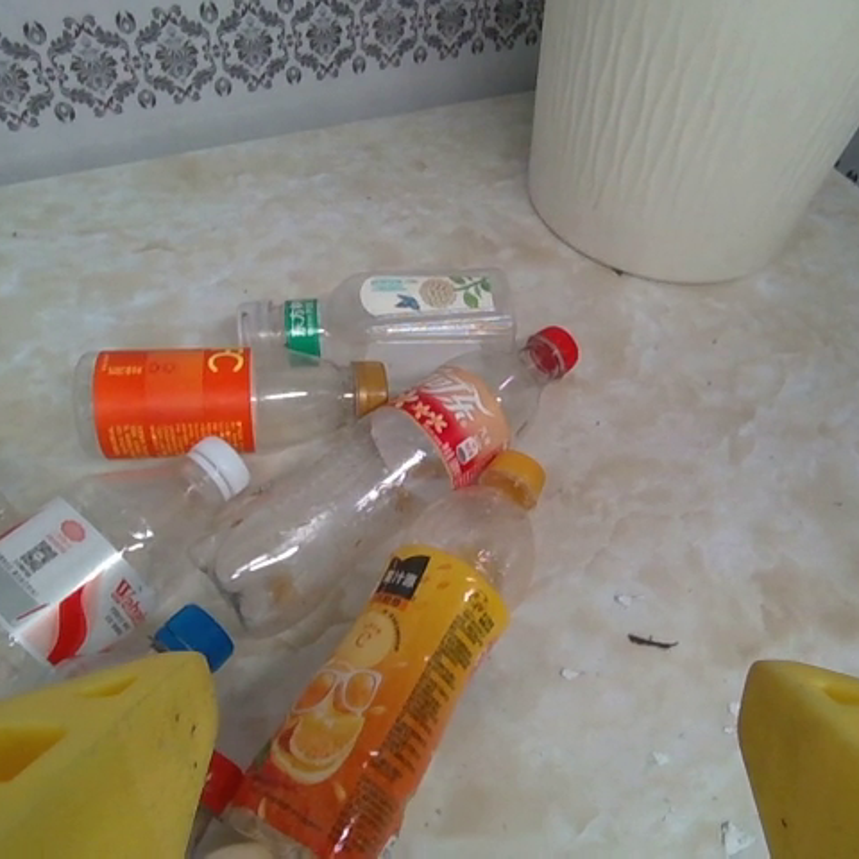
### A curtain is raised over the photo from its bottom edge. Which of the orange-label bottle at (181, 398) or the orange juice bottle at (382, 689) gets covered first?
the orange juice bottle

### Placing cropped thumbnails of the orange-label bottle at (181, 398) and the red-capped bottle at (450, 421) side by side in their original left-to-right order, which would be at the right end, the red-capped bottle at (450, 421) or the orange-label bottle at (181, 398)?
the red-capped bottle

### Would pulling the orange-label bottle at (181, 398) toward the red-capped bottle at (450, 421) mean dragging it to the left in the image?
no

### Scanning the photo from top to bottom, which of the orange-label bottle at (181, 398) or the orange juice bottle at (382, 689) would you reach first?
the orange-label bottle

